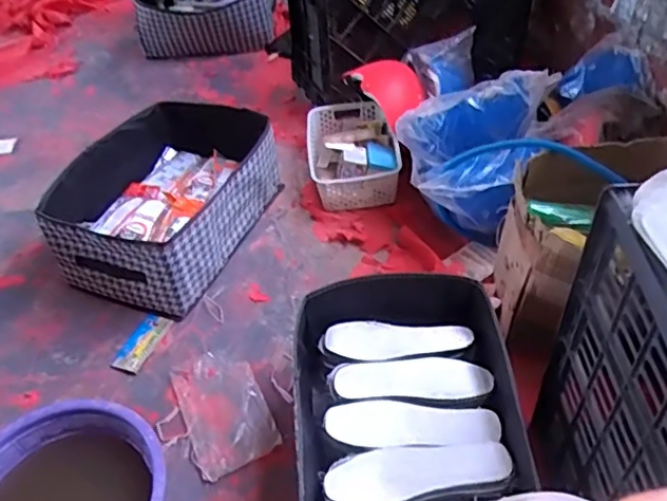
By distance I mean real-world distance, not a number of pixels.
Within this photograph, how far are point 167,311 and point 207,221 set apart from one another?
0.638 feet

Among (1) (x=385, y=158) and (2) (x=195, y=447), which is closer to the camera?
(2) (x=195, y=447)

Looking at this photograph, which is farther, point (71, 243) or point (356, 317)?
point (71, 243)

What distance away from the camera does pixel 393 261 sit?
3.967 ft

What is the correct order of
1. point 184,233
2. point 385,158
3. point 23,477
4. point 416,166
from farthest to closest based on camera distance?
point 385,158, point 416,166, point 184,233, point 23,477

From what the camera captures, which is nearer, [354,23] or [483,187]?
[483,187]

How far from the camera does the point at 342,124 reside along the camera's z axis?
1489 millimetres

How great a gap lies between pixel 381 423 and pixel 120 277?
574 mm

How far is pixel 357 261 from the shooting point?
1.200m

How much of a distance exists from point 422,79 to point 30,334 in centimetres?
98.4

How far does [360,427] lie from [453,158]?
21.12 inches

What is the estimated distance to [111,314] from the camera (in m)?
1.145

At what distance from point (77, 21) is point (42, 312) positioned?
1.401 meters

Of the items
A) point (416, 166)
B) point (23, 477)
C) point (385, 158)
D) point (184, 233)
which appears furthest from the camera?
point (385, 158)

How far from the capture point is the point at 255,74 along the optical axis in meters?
1.789

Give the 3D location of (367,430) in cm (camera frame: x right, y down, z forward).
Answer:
(4.7, 24.4, 80.8)

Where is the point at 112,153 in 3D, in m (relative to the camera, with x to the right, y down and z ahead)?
(-0.468, -0.204, 1.258)

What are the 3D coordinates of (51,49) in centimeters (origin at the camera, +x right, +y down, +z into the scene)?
(-97.6, -69.5, 205.7)

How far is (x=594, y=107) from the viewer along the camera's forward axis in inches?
44.03

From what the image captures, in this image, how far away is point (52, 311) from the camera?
1.186 meters

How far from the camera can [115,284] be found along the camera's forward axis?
1122 mm

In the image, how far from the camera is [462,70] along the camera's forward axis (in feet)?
4.497

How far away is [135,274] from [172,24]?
3.623 feet
